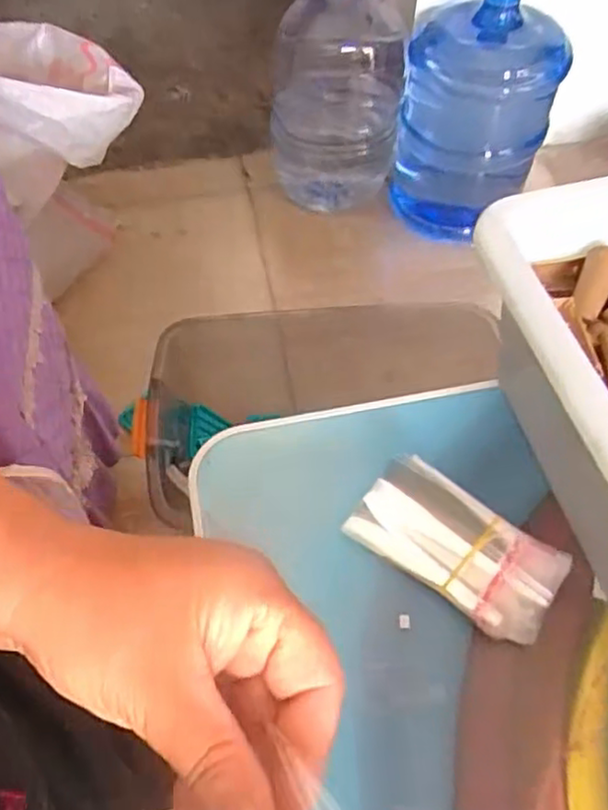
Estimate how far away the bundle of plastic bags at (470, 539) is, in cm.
39.1
